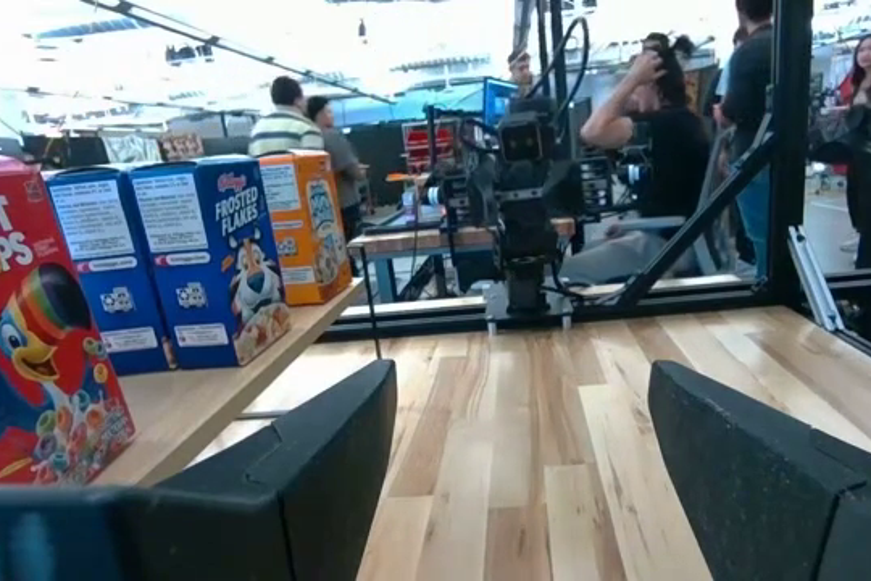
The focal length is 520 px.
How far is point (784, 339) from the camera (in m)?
0.631
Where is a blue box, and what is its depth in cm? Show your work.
Position in the image: (200, 200)
Endpoints: (192, 161), (234, 363)
Size in pixels = sqrt((234 - 192)^2 + (363 - 161)^2) = 206 px
Physical size ≈ 11.9 cm
Depth = focal length * physical size / size in pixels = 520 * 11.9 / 206 = 30.0 cm
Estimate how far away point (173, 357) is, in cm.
31.8
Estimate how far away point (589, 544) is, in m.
0.347
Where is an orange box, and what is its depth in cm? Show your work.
Position in the image: (294, 170)
Endpoints: (292, 150), (321, 302)
Size in pixels = sqrt((321 - 292)^2 + (302 - 150)^2) = 155 px
Physical size ≈ 11.9 cm
Depth = focal length * physical size / size in pixels = 520 * 11.9 / 155 = 39.9 cm
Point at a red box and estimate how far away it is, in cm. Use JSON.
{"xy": [47, 418], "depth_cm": 19.2}
